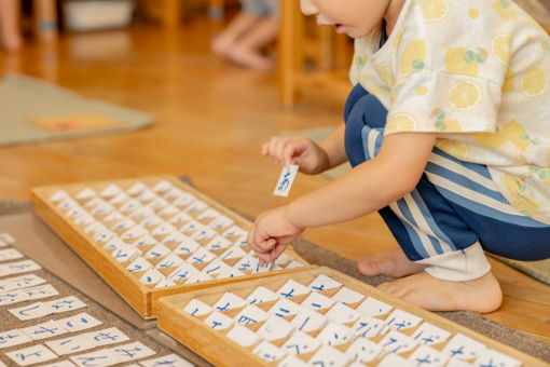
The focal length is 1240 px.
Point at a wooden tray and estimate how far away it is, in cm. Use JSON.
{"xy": [119, 269], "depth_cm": 139.4}
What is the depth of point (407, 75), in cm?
125.8
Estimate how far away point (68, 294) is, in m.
1.420
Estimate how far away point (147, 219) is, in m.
1.568
